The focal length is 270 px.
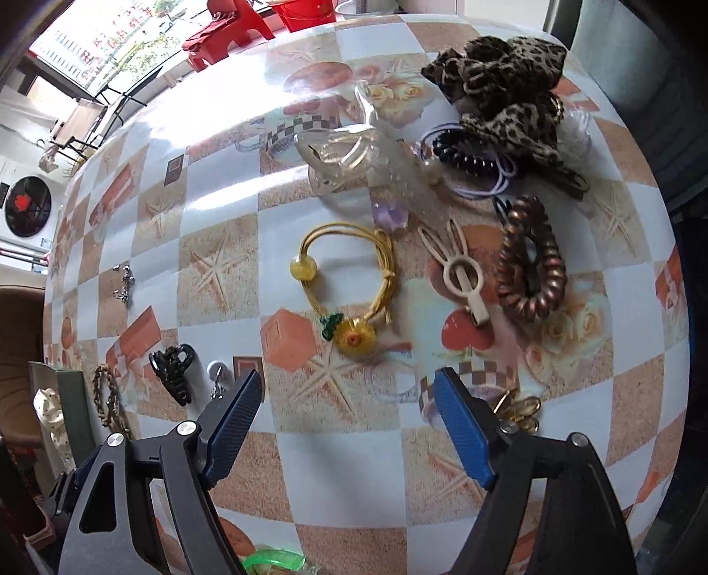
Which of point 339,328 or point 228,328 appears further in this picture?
point 228,328

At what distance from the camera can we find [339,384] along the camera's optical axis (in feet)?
0.422

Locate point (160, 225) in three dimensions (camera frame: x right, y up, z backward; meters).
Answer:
(-0.143, 0.059, -0.168)

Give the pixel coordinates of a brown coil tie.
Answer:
(531,266)

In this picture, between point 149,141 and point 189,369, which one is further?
point 149,141

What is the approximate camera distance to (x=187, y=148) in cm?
17.1

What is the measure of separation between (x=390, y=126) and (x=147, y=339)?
219 mm

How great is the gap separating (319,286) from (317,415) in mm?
65

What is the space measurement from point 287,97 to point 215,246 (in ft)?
0.400

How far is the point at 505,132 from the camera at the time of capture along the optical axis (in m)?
0.090

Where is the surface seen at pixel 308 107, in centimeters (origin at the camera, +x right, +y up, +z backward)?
(-2.6, 13.4, -15.1)

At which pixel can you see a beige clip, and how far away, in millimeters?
[463,274], 119 millimeters

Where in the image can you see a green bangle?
(275,560)

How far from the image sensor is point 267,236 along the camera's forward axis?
14.7 centimetres

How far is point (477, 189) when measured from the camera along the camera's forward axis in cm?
12.3

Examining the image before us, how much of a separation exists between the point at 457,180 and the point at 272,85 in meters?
0.163

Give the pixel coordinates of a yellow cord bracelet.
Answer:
(354, 283)

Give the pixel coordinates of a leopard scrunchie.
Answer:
[500,84]

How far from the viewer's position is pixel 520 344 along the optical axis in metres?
0.113

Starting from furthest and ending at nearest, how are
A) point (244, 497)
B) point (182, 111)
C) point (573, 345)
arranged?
point (182, 111), point (244, 497), point (573, 345)

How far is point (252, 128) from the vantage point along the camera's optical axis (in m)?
0.159

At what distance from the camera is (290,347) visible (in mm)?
136
